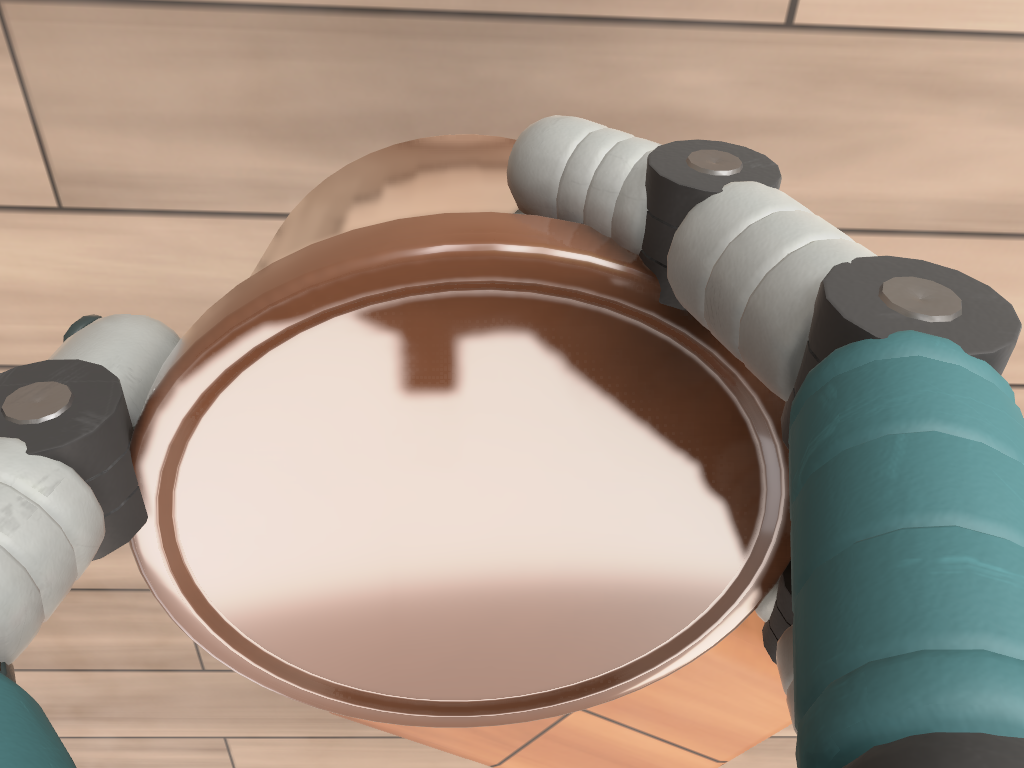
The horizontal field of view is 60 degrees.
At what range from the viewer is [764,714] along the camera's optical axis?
298 mm

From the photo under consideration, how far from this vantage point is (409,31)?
231mm

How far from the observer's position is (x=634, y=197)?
10.8cm

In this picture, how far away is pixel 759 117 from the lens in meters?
0.25

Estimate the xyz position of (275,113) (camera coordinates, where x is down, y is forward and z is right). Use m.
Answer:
(-0.075, 0.244, -0.065)

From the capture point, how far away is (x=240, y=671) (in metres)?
0.15

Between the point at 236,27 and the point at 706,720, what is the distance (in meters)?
0.26

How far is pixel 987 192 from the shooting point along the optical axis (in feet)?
0.87

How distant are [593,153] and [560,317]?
0.02 meters

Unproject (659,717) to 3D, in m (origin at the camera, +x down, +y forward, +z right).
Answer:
(0.113, 0.298, 0.050)

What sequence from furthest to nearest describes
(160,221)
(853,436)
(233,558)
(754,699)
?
1. (754,699)
2. (160,221)
3. (233,558)
4. (853,436)

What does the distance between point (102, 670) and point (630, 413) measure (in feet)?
1.23

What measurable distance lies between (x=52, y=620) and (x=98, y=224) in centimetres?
20.8

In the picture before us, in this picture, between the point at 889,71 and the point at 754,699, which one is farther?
the point at 754,699

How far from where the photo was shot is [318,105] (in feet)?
0.80

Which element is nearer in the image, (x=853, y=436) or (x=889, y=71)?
(x=853, y=436)

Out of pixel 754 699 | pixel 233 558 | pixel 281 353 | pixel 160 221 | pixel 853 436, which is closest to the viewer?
pixel 853 436

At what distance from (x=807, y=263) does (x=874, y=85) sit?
0.18 m

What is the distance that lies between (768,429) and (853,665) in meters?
0.07

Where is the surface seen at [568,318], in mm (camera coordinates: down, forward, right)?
(-8, 114, 7)

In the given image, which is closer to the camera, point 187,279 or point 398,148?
point 398,148

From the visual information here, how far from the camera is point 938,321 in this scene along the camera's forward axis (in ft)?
0.26

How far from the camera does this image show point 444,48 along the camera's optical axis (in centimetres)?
23.4
